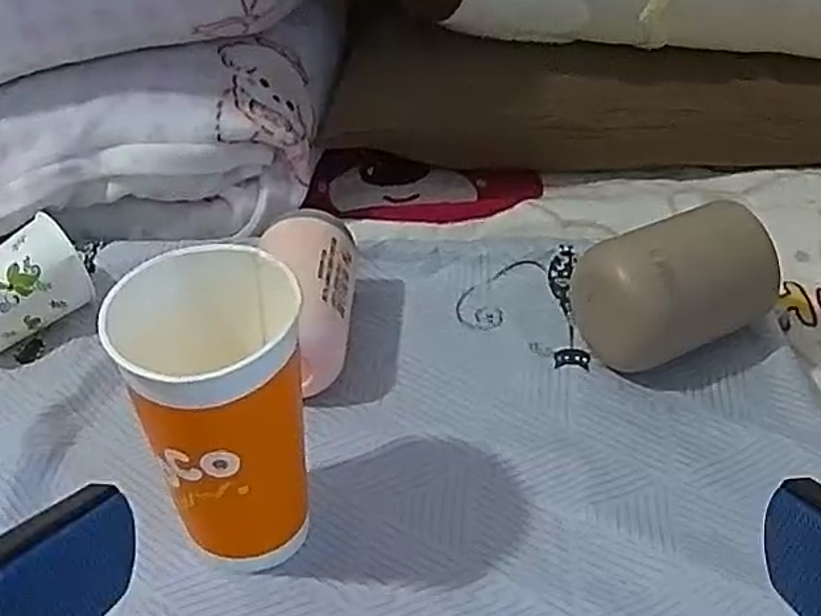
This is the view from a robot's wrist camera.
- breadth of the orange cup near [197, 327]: 7 centimeters
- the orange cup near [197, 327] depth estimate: 42 centimeters
